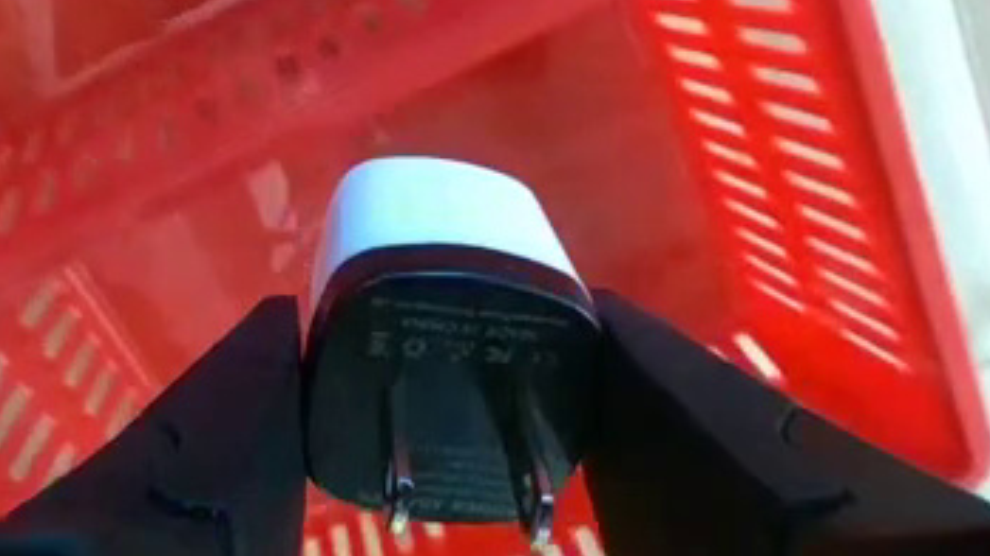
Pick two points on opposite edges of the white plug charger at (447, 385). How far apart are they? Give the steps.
Physical size: about 3.9 cm
Edges: (431, 522), (473, 167)
Apparent size = sqrt((473 - 431)^2 + (522 - 167)^2) = 357 px
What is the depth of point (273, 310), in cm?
10.0
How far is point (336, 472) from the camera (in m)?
0.087
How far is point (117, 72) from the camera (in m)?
0.171
